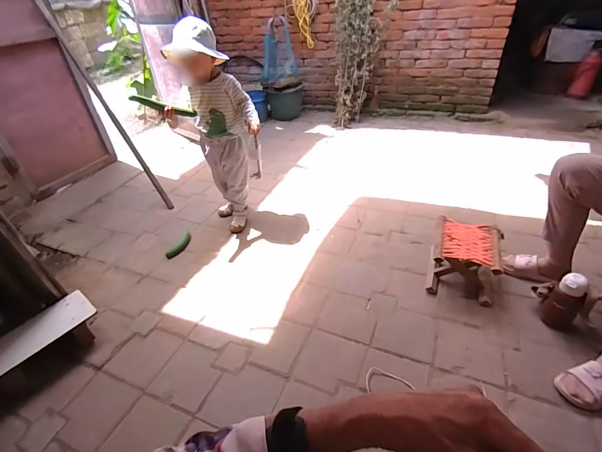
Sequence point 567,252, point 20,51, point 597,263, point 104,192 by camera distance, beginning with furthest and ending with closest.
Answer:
point 104,192 → point 20,51 → point 597,263 → point 567,252

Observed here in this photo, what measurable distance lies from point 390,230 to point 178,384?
1159 millimetres

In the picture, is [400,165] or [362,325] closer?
[362,325]

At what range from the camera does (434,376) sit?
3.444 feet

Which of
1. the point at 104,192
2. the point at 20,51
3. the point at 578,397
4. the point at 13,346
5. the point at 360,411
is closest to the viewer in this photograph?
the point at 360,411

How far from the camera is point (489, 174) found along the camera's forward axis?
7.519 feet

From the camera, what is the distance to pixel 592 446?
0.879 m

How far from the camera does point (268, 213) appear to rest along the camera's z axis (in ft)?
5.844

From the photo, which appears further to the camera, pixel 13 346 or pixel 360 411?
pixel 13 346

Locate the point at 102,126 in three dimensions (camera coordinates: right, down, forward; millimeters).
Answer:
(-1433, -714, 2367)

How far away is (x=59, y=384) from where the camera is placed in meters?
1.111

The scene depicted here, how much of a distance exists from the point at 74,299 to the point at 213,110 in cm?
94.0

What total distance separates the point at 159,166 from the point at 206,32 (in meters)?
1.335

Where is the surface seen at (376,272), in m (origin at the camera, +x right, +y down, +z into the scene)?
(0.335, 0.207, 1.461)

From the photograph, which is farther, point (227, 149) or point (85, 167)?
point (85, 167)

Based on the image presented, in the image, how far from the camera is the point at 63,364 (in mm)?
1140

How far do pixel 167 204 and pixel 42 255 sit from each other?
26.13 inches

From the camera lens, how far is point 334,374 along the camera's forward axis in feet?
3.474

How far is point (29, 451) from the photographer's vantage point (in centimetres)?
95.3

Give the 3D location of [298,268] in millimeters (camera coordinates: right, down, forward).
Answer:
(-13, 194, 1493)

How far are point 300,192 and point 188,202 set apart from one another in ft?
2.284

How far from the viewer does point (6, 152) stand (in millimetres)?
1874

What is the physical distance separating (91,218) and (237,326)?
1.427m
